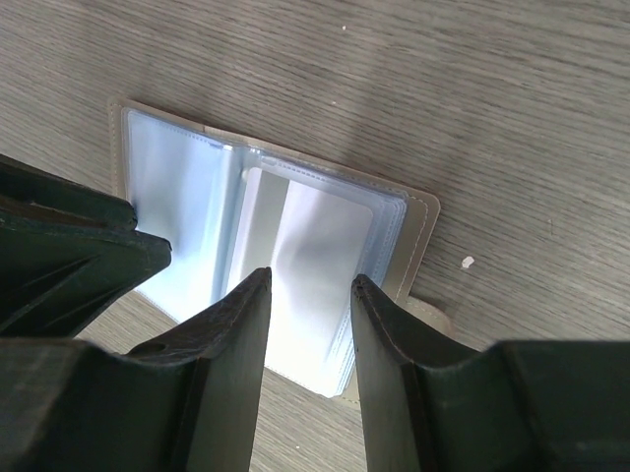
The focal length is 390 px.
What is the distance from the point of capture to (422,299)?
15.1 centimetres

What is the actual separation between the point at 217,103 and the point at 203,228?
0.055m

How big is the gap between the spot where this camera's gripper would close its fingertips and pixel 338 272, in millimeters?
12

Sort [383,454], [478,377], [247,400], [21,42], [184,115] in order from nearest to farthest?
[478,377], [383,454], [247,400], [184,115], [21,42]

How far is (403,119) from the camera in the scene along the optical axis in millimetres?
137

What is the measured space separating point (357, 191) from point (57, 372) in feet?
0.387

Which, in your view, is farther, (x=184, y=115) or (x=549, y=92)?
(x=184, y=115)

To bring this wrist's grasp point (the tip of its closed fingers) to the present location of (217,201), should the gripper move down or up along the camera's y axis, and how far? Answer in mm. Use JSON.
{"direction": "up", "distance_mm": 33}

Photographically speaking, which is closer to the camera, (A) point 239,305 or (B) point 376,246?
(A) point 239,305

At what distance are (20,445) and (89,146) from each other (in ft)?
0.684

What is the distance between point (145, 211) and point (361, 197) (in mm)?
112

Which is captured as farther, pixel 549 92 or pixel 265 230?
pixel 265 230

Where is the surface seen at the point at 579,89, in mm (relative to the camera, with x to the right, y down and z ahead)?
(79, -44, 115)

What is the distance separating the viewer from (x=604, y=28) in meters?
0.109

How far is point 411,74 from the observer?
13.2cm

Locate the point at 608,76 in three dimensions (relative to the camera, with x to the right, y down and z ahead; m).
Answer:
(0.085, -0.046, 0.111)

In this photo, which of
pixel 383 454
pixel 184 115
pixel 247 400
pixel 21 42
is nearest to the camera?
pixel 383 454

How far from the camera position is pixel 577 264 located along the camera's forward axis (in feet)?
0.417

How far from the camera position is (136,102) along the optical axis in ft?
0.599

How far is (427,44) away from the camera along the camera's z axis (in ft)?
0.418

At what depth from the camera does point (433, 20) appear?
125mm

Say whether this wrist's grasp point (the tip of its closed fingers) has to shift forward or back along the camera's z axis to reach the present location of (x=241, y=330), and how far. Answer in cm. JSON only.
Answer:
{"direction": "back", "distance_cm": 5.7}

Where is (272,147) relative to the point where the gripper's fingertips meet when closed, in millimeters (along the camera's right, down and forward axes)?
(-15, -54, 8)

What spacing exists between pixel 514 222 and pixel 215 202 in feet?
0.390

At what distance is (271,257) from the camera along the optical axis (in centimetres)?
16.2

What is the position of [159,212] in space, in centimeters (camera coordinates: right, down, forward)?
(-7.5, -1.1, 18.5)

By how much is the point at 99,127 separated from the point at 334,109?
12.8 centimetres
